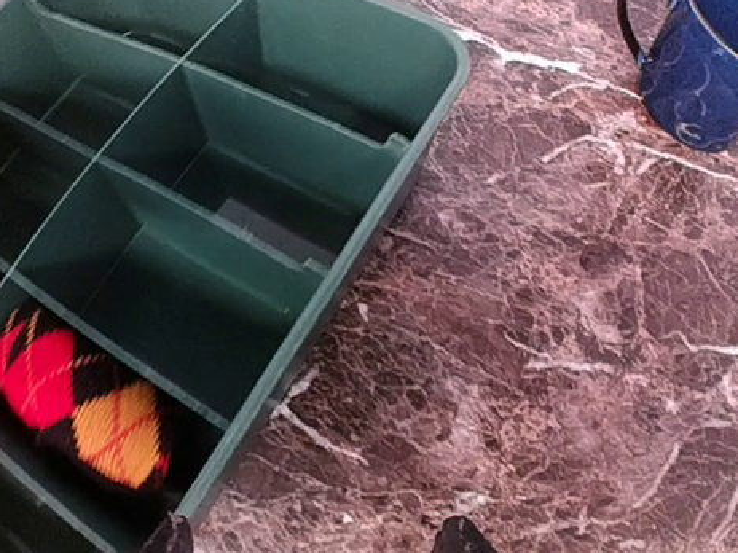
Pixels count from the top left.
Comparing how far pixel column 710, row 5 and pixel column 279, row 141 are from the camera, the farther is pixel column 710, row 5.
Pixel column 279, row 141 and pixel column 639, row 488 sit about 23.9 centimetres from each other.
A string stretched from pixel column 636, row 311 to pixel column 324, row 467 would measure 17.9 centimetres.
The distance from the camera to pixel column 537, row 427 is 24.3 centimetres.
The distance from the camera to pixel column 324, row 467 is 23.1 centimetres.
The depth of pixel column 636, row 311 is 26.8 centimetres.
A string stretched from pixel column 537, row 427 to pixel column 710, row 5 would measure 28.2 centimetres.
